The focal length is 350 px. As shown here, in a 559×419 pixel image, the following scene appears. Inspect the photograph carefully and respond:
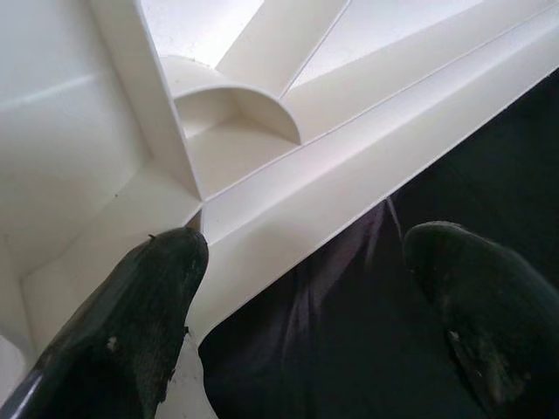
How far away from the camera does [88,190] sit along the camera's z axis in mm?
104

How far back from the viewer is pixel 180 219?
0.314ft

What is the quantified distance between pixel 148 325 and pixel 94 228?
0.05 metres

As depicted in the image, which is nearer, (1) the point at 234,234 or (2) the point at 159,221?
(2) the point at 159,221

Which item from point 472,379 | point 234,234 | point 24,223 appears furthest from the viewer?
point 234,234

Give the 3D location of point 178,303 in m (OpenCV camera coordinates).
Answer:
(-0.023, 0.022, 0.080)

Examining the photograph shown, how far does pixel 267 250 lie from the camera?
0.486 ft

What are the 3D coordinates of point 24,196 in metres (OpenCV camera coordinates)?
(-0.069, -0.002, 0.095)

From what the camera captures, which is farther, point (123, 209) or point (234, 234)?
point (234, 234)

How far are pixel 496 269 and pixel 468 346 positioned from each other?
0.73 inches

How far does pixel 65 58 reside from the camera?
8.3 centimetres

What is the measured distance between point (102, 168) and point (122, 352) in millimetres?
61

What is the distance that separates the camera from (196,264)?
9.1cm

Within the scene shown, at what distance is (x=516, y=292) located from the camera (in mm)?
64

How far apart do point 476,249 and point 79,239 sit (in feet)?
0.36

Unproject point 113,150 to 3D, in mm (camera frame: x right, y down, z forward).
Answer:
(-48, -16, 102)

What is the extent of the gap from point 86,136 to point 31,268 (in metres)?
0.04

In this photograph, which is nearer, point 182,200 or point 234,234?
point 182,200

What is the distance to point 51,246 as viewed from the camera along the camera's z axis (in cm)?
10.5

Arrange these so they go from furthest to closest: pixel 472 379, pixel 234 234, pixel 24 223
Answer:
1. pixel 234 234
2. pixel 24 223
3. pixel 472 379

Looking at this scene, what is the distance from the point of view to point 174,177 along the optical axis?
0.337ft

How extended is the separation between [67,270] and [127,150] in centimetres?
3.9

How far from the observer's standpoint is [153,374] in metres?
0.07
